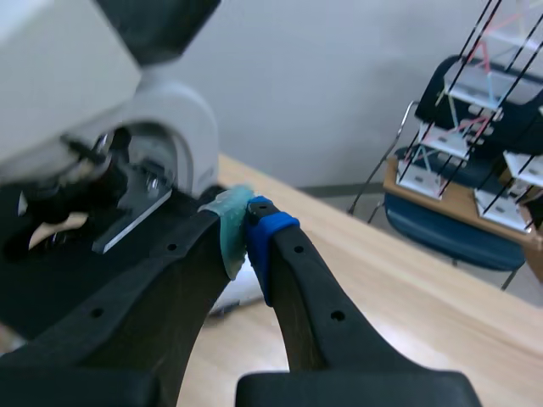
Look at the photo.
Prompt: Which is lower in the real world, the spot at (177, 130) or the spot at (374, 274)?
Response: the spot at (374, 274)

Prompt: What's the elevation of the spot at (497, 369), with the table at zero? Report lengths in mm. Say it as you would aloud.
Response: zero millimetres

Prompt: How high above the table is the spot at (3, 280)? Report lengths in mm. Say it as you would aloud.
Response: one hundred eighty-seven millimetres

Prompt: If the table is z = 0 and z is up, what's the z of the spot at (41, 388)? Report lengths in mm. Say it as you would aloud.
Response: three hundred twenty-nine millimetres

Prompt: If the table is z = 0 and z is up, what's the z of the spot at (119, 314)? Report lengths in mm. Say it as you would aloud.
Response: three hundred seventeen millimetres

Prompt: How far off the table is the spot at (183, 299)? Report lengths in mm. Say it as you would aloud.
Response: two hundred ninety-eight millimetres

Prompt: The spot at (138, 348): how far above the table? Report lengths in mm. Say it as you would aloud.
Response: three hundred eight millimetres

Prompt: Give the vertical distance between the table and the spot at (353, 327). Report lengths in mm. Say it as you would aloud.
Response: three hundred twenty-four millimetres

